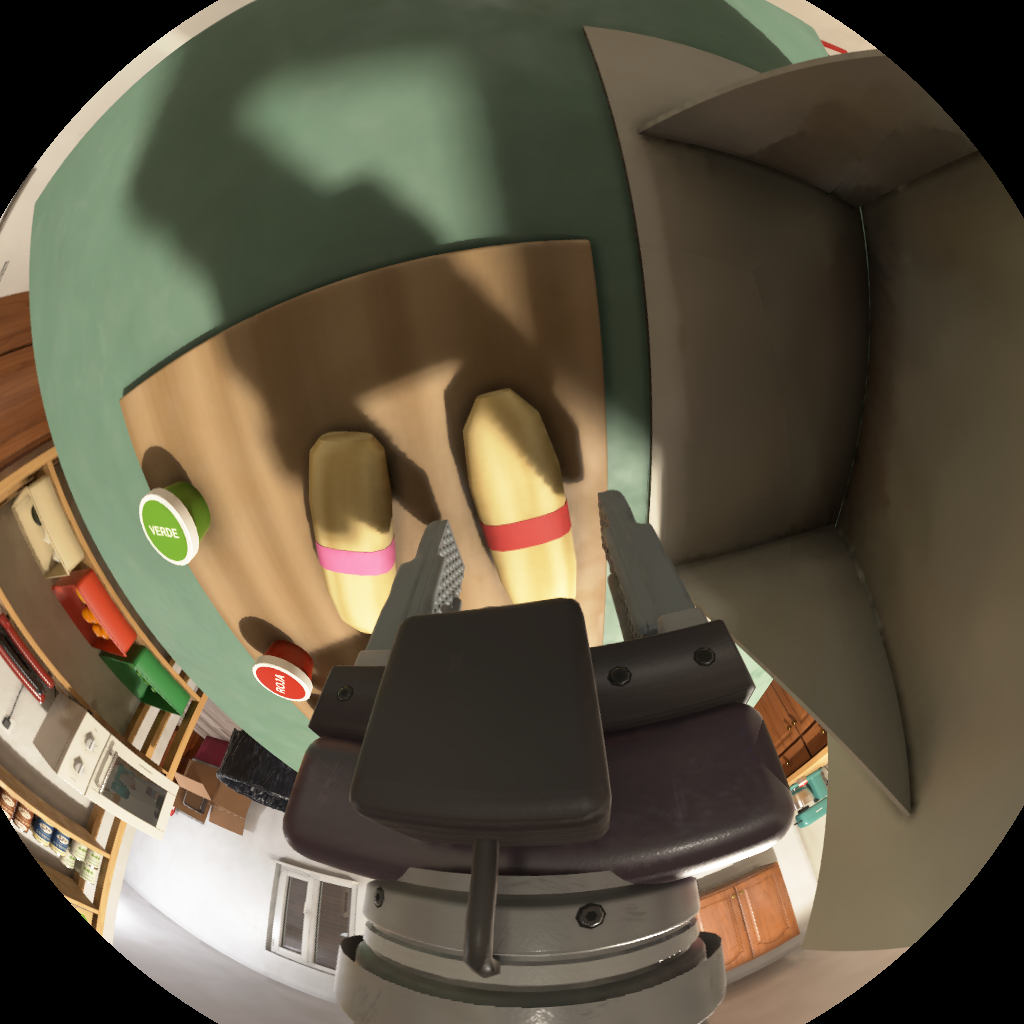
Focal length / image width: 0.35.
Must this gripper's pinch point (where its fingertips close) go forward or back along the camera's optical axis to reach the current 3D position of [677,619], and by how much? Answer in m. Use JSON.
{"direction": "back", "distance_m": 0.079}

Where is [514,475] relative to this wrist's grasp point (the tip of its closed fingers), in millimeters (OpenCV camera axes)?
(-6, -24, -16)

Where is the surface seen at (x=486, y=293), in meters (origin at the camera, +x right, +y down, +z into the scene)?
(-0.010, -0.090, 0.127)

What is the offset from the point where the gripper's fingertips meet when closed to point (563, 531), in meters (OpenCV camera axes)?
(0.016, 0.000, 0.001)

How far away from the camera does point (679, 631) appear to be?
67 millimetres

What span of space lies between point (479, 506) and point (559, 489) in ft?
0.114

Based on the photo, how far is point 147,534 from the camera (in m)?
0.135

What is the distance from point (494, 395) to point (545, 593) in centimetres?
9.8

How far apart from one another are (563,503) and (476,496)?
3.8 centimetres

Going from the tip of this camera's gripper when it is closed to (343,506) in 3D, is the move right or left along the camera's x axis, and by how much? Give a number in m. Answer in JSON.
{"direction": "left", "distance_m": 0.080}

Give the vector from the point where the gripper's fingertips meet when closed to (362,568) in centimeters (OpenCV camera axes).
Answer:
(-7.8, 1.8, 0.0)

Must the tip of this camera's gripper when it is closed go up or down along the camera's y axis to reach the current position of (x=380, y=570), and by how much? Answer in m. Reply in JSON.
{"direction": "down", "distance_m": 0.019}

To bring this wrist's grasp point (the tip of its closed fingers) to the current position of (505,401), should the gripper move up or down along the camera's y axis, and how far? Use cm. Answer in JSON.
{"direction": "up", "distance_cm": 5.2}

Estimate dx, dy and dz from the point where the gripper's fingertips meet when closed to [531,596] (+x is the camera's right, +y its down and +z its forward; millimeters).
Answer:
(3, 33, 17)

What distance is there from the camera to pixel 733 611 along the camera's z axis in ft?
0.557

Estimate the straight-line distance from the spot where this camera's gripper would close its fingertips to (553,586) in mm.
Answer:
34

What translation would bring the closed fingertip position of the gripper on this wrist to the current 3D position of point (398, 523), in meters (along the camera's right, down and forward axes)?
(-0.065, -0.003, 0.019)

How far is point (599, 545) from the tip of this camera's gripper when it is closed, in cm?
5.5

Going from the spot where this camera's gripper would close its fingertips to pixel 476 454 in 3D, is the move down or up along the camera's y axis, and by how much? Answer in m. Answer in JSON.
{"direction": "up", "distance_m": 0.032}

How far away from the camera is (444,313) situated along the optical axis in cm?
13.0
